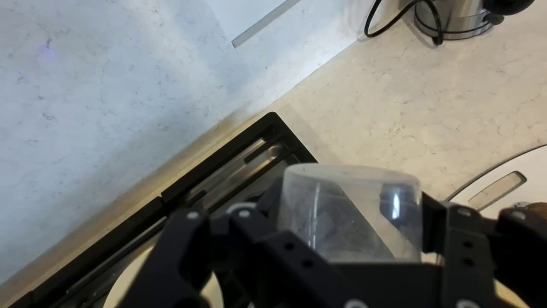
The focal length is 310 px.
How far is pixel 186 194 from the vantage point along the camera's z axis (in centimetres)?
55.9

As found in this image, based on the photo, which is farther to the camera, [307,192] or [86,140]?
[86,140]

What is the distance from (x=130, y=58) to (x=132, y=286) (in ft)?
1.379

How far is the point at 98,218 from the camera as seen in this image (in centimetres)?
60.5

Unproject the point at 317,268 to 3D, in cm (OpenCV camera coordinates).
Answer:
(1.1, 3.0, 8.3)

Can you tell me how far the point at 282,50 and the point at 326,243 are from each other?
48.7cm

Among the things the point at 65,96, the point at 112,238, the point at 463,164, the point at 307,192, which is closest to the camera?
the point at 307,192

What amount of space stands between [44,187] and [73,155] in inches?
2.94

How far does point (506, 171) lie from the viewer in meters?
0.432

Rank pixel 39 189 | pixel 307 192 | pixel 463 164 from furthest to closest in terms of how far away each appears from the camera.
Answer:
pixel 39 189
pixel 463 164
pixel 307 192

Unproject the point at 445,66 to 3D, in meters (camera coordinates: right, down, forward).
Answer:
(0.296, -0.154, 0.549)

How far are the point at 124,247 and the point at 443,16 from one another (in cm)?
66.9

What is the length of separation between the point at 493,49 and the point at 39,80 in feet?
2.251

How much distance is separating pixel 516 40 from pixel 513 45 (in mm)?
11

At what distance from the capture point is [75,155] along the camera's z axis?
1.603 feet

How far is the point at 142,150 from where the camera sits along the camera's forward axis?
55.1 cm

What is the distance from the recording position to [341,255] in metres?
0.129

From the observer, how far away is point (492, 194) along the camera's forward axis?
16.64 inches

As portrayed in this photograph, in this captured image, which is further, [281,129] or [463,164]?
[281,129]

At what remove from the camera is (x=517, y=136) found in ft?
1.486

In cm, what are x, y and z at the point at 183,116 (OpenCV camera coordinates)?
(-16.2, -6.7, 54.6)

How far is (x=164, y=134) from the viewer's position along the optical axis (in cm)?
55.2

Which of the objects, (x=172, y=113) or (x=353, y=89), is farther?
(x=353, y=89)
